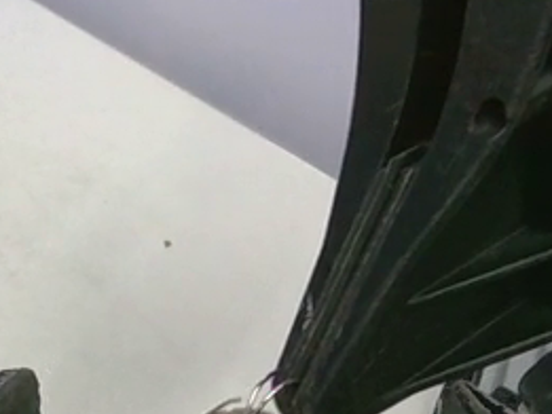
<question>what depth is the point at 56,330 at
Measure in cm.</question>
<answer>about 52 cm</answer>
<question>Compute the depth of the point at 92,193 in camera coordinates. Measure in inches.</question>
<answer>about 25 in</answer>
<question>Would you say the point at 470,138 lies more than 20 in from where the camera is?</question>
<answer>no</answer>
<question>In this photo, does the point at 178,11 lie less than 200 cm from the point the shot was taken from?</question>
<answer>yes</answer>
